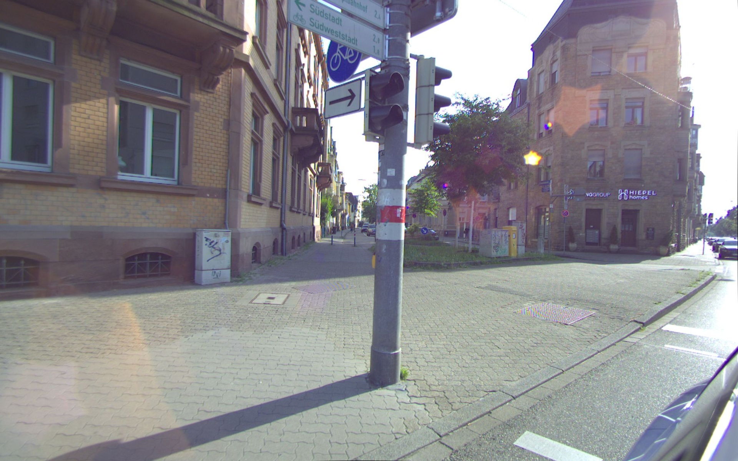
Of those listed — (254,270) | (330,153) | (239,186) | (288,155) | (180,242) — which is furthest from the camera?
(330,153)

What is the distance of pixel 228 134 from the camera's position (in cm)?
819

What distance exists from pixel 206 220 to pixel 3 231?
3092 millimetres

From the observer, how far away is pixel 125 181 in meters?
6.74

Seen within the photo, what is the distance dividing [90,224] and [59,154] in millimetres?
1170

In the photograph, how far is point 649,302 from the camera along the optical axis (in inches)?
283

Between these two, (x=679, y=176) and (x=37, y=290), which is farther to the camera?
(x=679, y=176)

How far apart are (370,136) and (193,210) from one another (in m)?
5.56

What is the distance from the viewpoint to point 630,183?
26510 millimetres

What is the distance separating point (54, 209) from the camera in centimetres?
610

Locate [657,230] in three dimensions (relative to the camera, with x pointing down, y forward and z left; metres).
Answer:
(0.27, 26.00, -20.01)

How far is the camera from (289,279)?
27.2ft

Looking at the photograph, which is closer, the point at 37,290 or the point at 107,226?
the point at 37,290

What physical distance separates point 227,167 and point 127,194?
1.99 m

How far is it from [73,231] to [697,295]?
13.0 m

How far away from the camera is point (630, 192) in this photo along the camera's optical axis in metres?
26.5

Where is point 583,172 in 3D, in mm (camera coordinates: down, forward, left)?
(-3714, 27324, -15699)

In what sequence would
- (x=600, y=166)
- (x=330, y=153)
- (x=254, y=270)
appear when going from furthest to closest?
1. (x=330, y=153)
2. (x=600, y=166)
3. (x=254, y=270)

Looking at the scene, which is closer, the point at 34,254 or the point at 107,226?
the point at 34,254

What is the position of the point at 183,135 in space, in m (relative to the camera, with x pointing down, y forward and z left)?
(-1.73, 7.60, 3.59)

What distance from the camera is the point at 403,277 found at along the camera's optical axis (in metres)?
9.16

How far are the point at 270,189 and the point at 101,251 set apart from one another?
5957 mm

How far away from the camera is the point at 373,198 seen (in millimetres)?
76038
